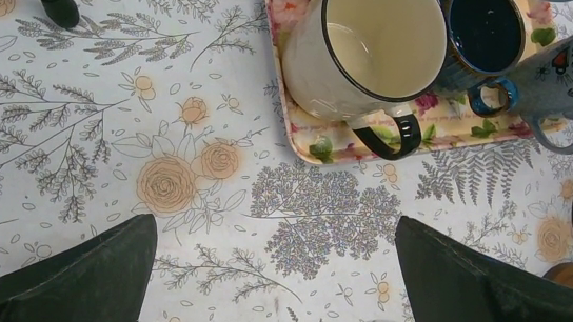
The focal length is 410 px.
Q1. Will moving the gripper forward by 6 cm overshoot the shiny black curved handle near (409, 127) at the fingertips? Return a boolean.
A1. false

Q2. Horizontally speaking, does the shiny black curved handle need to move left or right to be in the middle of the image?
A2. left

